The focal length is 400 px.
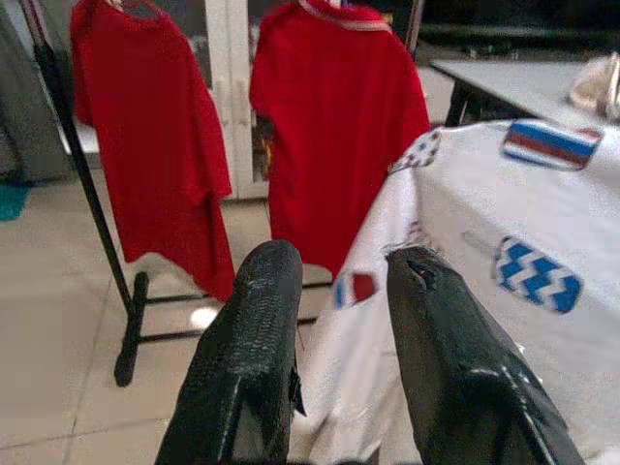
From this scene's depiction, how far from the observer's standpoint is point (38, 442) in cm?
84.7

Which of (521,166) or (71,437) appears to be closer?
(521,166)

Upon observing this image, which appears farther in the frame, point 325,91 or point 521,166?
point 325,91

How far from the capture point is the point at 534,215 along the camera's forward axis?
0.265 meters

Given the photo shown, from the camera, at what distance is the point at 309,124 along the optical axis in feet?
2.843

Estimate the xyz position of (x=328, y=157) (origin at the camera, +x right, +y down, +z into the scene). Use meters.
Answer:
(0.034, -0.174, 0.884)

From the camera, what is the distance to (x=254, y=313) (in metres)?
0.067

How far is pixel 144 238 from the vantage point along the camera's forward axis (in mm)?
980

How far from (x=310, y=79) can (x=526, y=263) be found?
0.662 metres

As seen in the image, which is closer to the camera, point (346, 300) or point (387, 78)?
point (346, 300)

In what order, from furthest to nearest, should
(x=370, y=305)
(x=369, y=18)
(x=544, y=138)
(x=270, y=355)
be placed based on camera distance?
(x=369, y=18), (x=370, y=305), (x=544, y=138), (x=270, y=355)

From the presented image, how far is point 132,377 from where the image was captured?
3.188 feet

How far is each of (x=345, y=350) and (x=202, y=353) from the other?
1.200ft

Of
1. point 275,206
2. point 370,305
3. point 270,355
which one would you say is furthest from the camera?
point 275,206

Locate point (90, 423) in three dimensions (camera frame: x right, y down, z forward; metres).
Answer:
(-0.502, 0.424, 0.880)

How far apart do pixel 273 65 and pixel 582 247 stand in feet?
2.421

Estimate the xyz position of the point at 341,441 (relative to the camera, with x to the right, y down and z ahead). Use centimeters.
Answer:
(3.1, 23.1, 44.0)

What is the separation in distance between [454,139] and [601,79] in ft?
1.791

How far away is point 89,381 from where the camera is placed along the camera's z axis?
3.136 ft

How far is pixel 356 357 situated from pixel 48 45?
71.2 centimetres

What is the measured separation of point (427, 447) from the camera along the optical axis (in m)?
0.068

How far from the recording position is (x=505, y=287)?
28.7cm

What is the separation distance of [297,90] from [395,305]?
823 mm
